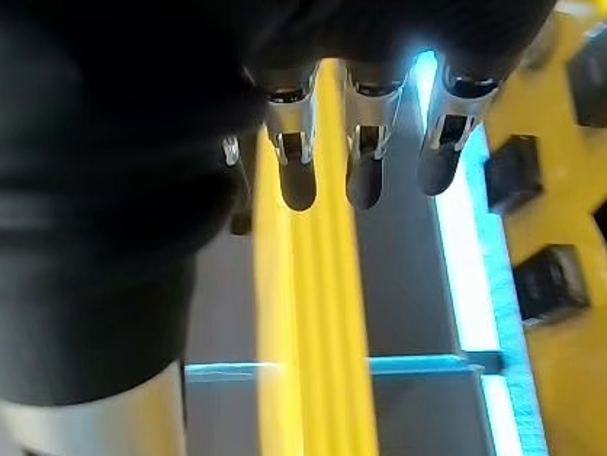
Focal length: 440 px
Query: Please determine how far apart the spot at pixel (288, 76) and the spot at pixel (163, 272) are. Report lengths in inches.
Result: 1.6 inches
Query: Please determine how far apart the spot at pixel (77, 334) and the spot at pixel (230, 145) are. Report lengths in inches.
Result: 1.7 inches
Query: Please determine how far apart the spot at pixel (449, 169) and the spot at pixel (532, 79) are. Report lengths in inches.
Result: 26.1 inches
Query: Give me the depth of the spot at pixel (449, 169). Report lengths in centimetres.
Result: 14.6 centimetres
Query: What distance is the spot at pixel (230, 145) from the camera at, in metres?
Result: 0.073 metres
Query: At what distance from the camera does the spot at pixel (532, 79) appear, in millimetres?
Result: 692 millimetres
